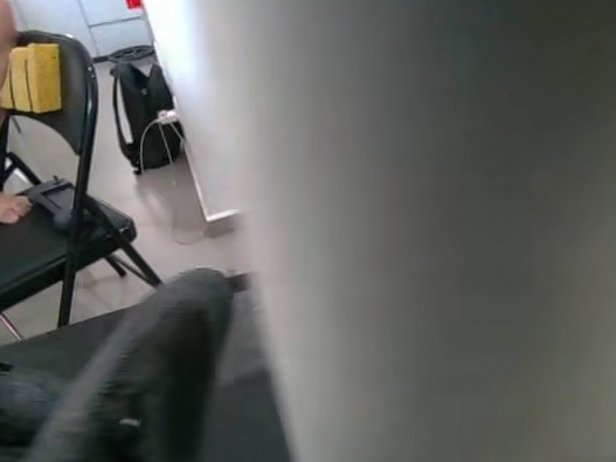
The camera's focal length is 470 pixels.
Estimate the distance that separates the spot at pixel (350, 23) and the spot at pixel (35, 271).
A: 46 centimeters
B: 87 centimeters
B
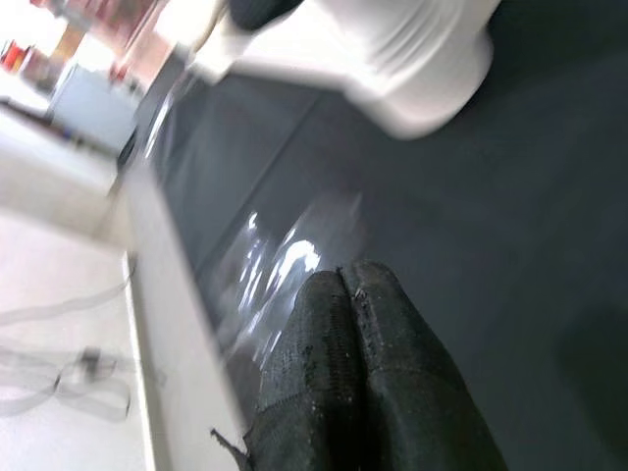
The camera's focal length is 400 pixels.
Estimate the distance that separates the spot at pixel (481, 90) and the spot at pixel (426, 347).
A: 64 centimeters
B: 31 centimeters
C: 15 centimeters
C
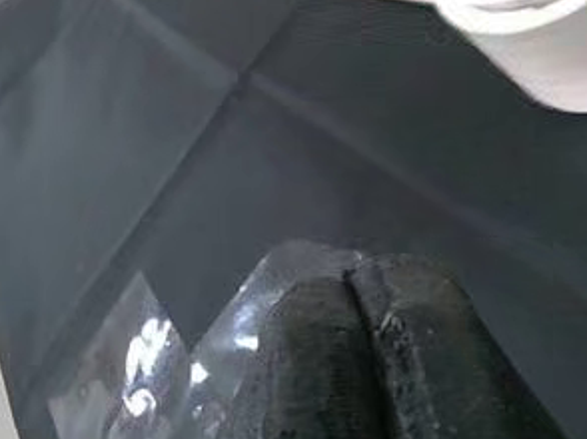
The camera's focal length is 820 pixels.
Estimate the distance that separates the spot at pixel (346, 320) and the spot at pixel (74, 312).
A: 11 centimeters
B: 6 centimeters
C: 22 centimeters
C
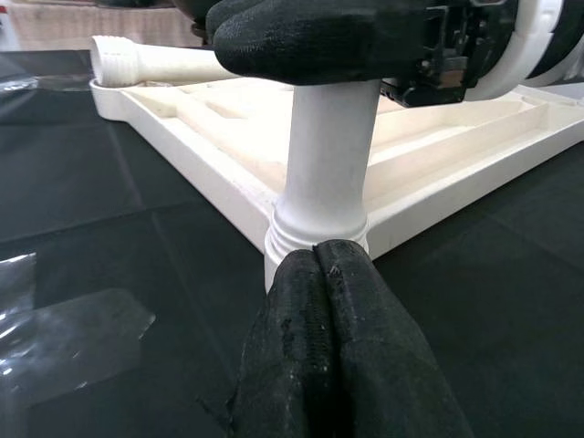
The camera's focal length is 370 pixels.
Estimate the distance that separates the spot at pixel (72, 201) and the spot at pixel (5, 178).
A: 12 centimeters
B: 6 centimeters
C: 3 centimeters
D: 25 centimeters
B
